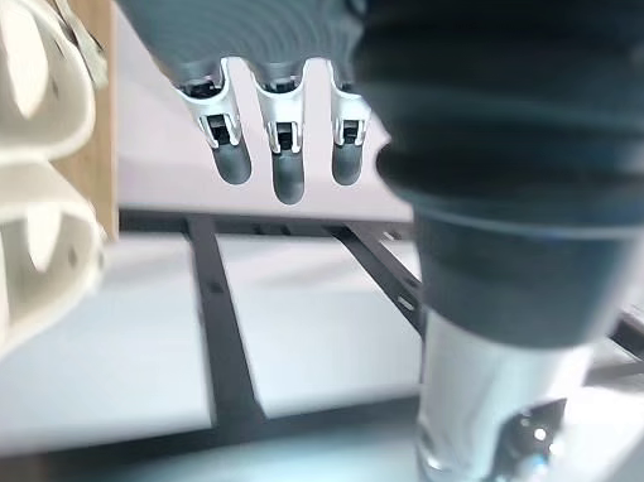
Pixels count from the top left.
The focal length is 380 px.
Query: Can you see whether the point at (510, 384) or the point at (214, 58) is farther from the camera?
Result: the point at (214, 58)
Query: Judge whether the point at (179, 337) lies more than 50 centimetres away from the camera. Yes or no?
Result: no
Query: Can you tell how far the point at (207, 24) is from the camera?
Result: roughly 7.6 centimetres
